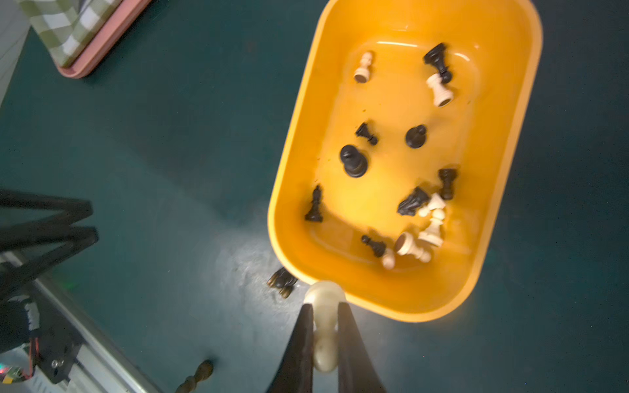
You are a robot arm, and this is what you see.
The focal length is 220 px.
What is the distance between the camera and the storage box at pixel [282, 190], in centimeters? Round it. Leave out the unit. 19
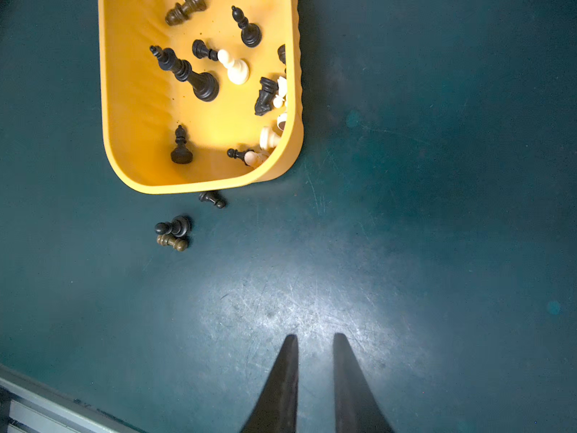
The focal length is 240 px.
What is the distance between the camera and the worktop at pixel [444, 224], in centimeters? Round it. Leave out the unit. 20
